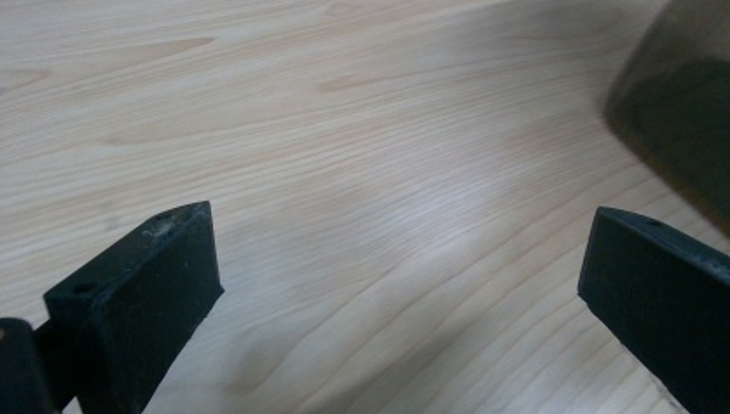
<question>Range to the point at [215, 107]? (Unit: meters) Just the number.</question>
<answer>0.166</answer>
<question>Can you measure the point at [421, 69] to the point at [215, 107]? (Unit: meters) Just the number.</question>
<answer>0.102</answer>
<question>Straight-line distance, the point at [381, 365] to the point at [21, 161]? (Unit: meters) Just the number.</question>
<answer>0.152</answer>
